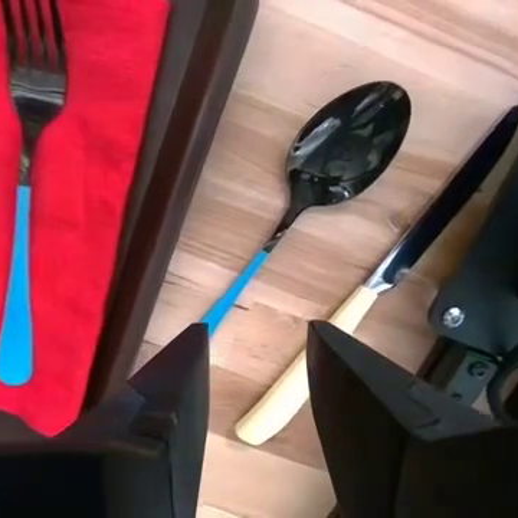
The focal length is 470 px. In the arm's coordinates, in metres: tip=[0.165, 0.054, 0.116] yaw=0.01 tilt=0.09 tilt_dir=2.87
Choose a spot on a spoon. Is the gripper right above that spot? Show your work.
Spoon: pixel (327, 182)
Going straight down, the gripper lands at: (254, 211)
Offset right in the image ~ 0.033 m
Offset up in the image ~ 0.017 m
Image right, in the arm's axes = (cos(yaw), sin(yaw)) = (cos(0.01), sin(0.01)) = (1.000, 0.010)
Image up, in the arm's axes = (-sin(yaw), cos(yaw)) = (-0.010, 1.000)
Move = offset right * image right + offset up * image up = 0.033 * (1.000, 0.010) + 0.017 * (-0.010, 1.000) = (0.033, 0.017) m
New position = tip + move = (0.165, 0.054) + (0.033, 0.017) = (0.198, 0.071) m
Distance to move = sqrt(0.033**2 + 0.017**2) = 0.037 m
Lined up (within 0.02 m)? 0.037 >= 0.02, so no
